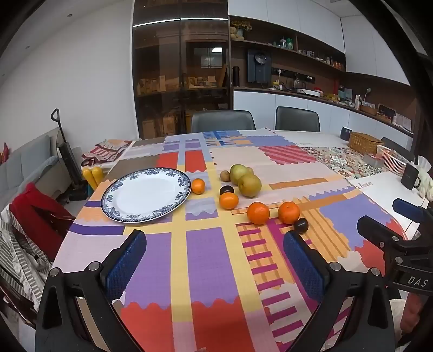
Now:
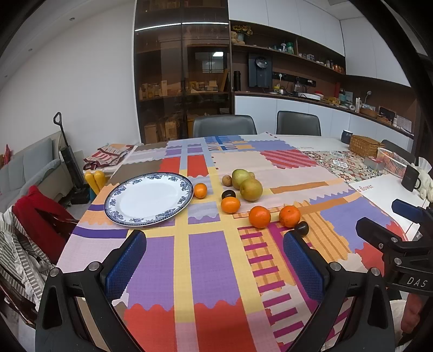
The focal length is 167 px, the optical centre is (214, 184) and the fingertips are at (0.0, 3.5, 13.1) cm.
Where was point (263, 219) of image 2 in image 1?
[262, 215]
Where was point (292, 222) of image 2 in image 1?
[291, 219]
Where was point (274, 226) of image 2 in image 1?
[272, 223]
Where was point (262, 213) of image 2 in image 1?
[261, 209]
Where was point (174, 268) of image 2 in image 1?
[171, 266]
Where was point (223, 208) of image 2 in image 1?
[221, 204]
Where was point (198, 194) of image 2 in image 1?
[196, 190]
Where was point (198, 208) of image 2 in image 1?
[196, 203]
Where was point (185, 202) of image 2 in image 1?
[182, 198]
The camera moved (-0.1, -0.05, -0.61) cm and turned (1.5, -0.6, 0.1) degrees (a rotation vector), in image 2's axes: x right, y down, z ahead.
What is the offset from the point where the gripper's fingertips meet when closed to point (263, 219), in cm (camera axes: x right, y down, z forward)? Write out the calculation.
In image 1: (262, 215)
Lens distortion: small
With the camera's turn undone = (262, 215) rotated by (-1.5, 0.6, -0.1) degrees = (264, 220)
Parallax in x = 264 - 263 = 1 px, too small to triangulate
Depth ≈ 26.5 cm
Right of the camera ≈ 8.2 cm
Down from the camera ≈ 5.9 cm
Offset = (right, down, depth) - fingertips = (8.2, 5.9, 26.5) - (0.0, 3.5, 13.1) = (8.2, 2.4, 13.4) cm
Would closing now pinch that exact spot? no
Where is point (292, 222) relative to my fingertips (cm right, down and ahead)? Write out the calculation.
In image 1: (291, 219)
Lens distortion: too large to triangulate
Depth ≈ 26.2 cm
Right of the camera ≈ 13.5 cm
Down from the camera ≈ 6.7 cm
Offset = (right, down, depth) - fingertips = (13.5, 6.7, 26.2) - (0.0, 3.5, 13.1) = (13.5, 3.2, 13.1) cm
Would closing now pinch that exact spot? no
